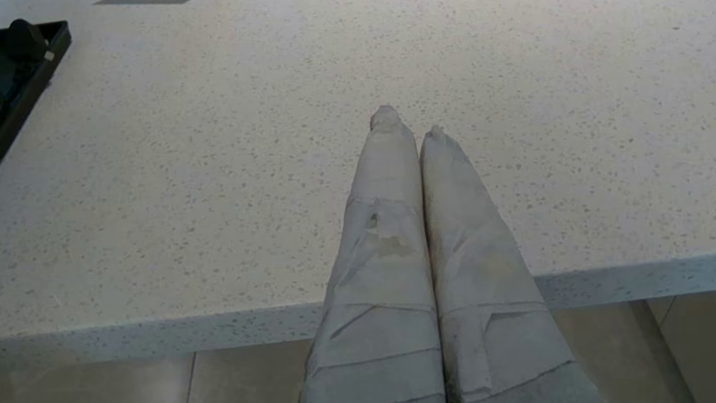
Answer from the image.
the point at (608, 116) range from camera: 39.5 centimeters
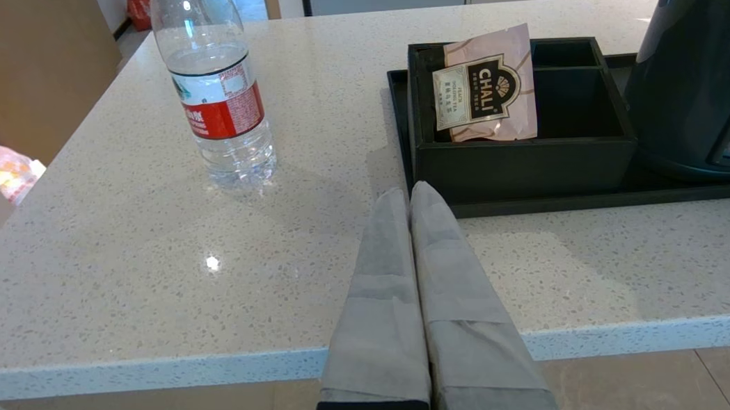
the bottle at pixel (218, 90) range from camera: 34.4 centimeters
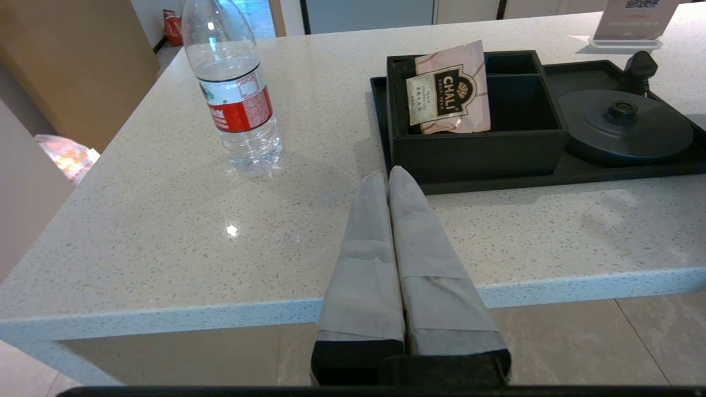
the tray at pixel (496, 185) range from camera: 36.1 centimeters
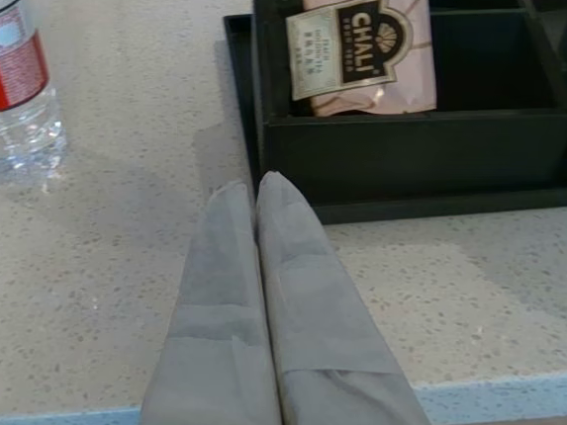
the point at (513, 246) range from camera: 37.4 centimeters
